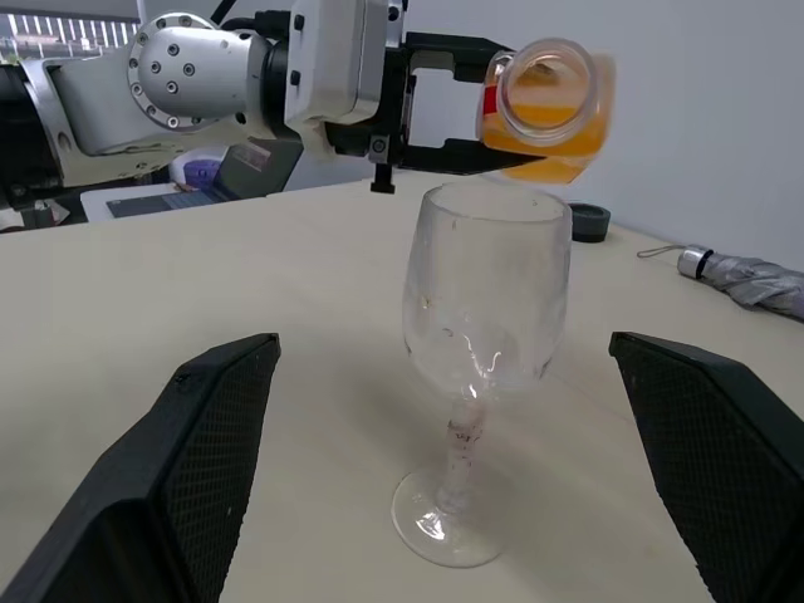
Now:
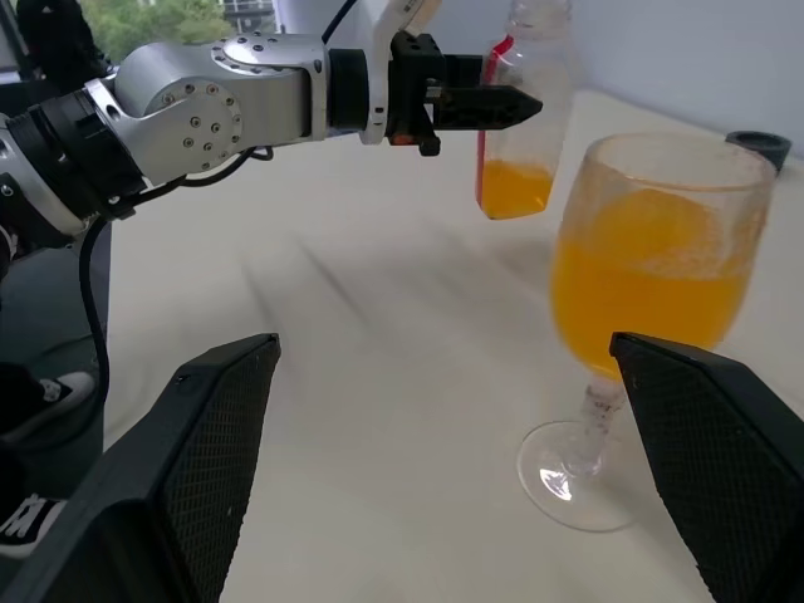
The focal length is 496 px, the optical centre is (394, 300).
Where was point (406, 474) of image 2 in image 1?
[276, 534]
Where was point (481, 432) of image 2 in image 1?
[355, 482]
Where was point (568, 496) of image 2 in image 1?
[441, 535]
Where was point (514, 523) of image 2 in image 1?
[389, 569]
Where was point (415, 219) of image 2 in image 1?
[288, 281]
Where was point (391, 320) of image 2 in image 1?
hidden
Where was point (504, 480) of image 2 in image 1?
[378, 527]
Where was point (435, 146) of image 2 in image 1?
moved
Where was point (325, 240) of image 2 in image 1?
[194, 304]
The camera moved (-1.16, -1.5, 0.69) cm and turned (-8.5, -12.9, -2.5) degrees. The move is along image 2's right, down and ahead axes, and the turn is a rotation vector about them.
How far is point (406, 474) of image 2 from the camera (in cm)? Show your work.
In image 1: (276, 534)
Lens distortion: small
With the camera's turn undone = (276, 534) rotated by (8.5, 12.9, 2.5) degrees = (386, 442)
Parallax in y = 442 - 474 = -32 px
Pixels from centre = 442 - 300 = 142 px
Depth = (focal length * move down - pixels from centre * move ahead) / parallax = (496 * (-1.5) - 142 * 0.69) / (-32) = (-744 - 97.98) / (-32) = -841.98 / (-32) = 26.3 cm
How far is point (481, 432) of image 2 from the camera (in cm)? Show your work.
In image 1: (355, 482)
Lens distortion: small
With the camera's turn undone = (355, 482) rotated by (8.5, 12.9, 2.5) degrees = (461, 403)
Parallax in y = 403 - 432 = -29 px
Pixels from centre = 403 - 300 = 103 px
Depth = (focal length * move down - pixels from centre * move ahead) / parallax = (496 * (-1.5) - 103 * 0.69) / (-29) = (-744 - 71.07) / (-29) = -815.07 / (-29) = 28.1 cm
